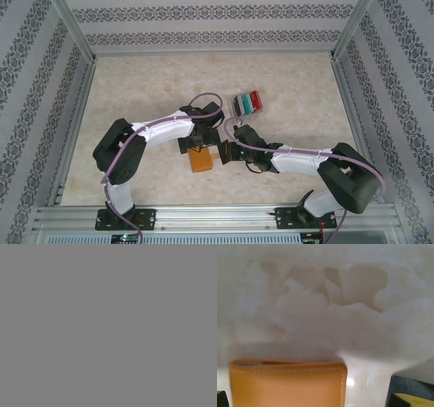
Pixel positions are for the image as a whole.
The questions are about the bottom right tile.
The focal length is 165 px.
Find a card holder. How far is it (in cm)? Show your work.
Pixel: (286, 399)
Endpoints: (232, 399), (344, 399)
Span in the image = 344 - 232 = 112 px
True span ≈ 7.5 cm
Distance = focal length × true span / span in the image = 165 × 7.5 / 112 = 11.0 cm
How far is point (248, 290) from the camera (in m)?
0.10
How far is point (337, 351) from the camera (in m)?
0.11
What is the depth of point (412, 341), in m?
0.11
